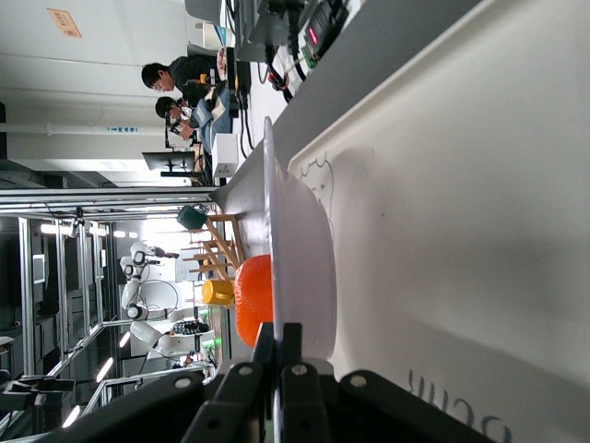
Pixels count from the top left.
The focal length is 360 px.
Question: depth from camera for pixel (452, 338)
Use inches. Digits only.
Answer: 7.3

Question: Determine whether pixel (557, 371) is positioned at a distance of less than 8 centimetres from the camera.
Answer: no

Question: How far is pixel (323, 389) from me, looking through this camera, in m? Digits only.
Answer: 0.114

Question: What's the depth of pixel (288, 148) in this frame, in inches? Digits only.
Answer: 19.7

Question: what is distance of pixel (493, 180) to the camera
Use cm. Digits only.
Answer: 15.8

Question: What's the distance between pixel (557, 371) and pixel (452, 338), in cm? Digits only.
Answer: 5.6

